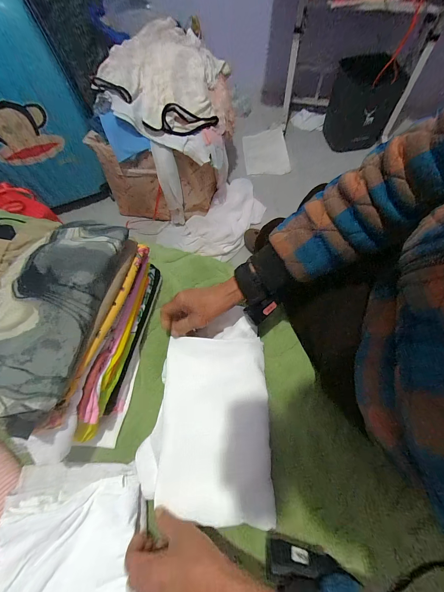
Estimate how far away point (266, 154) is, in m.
1.232
